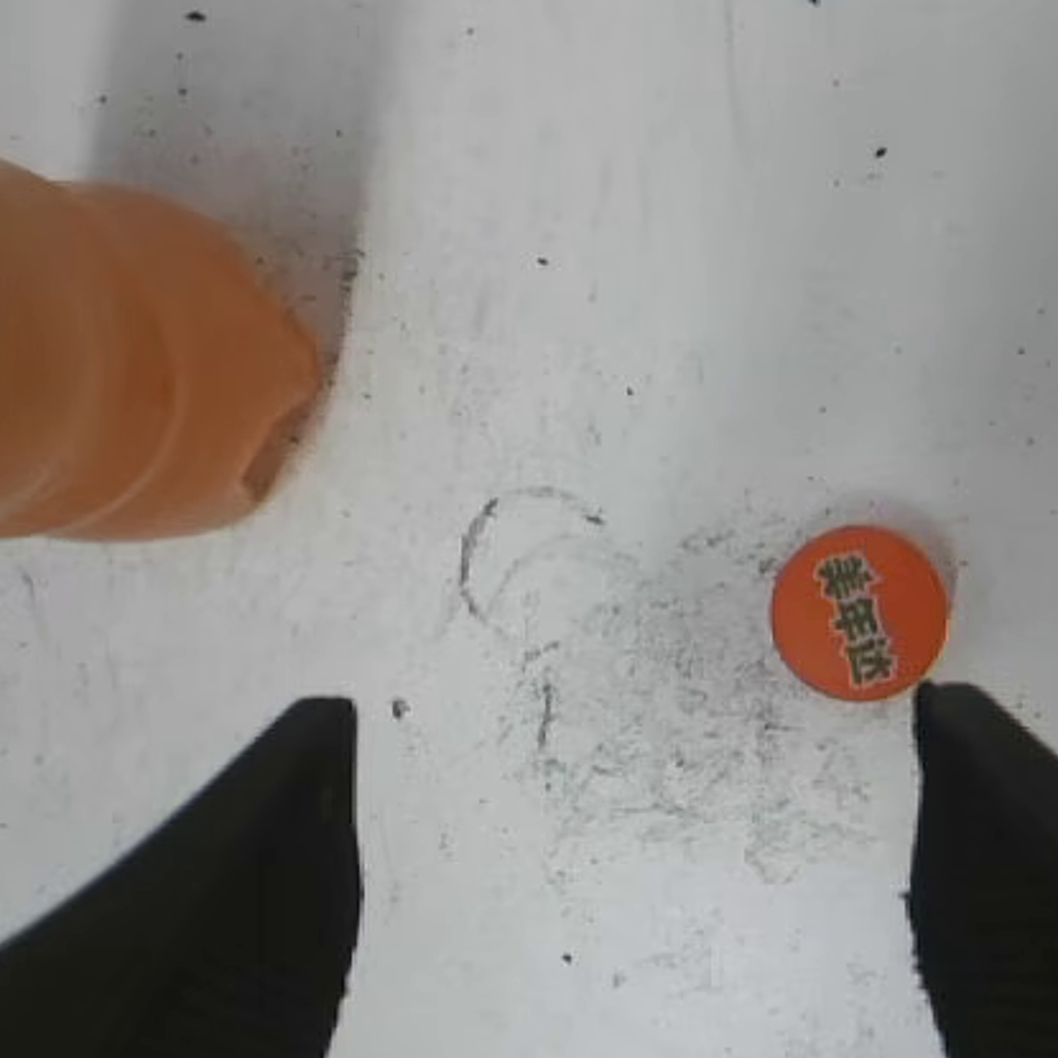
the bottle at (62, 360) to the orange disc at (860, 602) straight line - 0.123 metres
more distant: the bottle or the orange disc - The orange disc
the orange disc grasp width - 0.029 metres
